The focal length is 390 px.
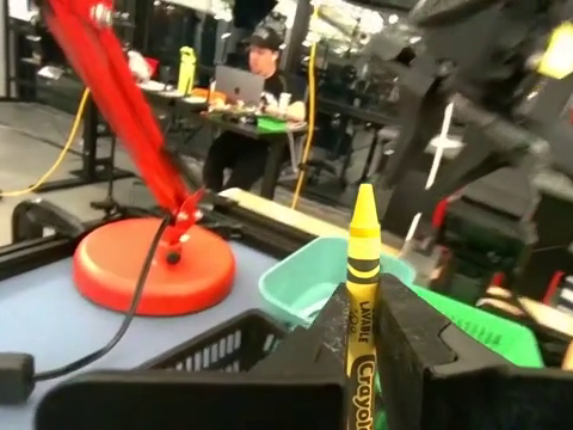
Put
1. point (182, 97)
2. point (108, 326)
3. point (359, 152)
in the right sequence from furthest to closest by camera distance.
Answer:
point (359, 152)
point (182, 97)
point (108, 326)

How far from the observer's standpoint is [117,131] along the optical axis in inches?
10.07

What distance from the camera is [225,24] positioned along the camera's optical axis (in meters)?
3.165

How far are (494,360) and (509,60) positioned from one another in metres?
0.209

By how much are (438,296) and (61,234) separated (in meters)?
0.369

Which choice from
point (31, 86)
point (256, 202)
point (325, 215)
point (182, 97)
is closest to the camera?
point (256, 202)

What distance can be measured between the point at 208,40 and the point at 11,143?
5.510ft

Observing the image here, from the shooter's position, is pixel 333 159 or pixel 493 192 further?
pixel 333 159

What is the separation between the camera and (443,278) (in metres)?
0.412

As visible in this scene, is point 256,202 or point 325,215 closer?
point 256,202

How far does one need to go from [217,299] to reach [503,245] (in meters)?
0.279

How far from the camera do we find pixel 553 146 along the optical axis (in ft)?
0.689

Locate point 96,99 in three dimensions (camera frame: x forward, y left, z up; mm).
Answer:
(230, 109, 66)

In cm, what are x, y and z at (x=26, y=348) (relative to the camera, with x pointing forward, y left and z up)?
(27.8, 17.9, -9.2)

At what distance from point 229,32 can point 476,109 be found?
3303 millimetres

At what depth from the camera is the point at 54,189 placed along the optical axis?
2464mm

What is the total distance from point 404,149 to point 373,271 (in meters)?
0.210

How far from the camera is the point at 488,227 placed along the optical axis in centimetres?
35.8

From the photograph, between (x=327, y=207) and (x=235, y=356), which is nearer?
(x=235, y=356)

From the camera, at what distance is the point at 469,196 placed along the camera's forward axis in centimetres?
37.2

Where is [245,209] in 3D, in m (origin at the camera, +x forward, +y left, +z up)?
(0.568, 0.058, 0.008)

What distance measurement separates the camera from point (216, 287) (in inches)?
14.22

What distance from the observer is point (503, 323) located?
13.00 inches
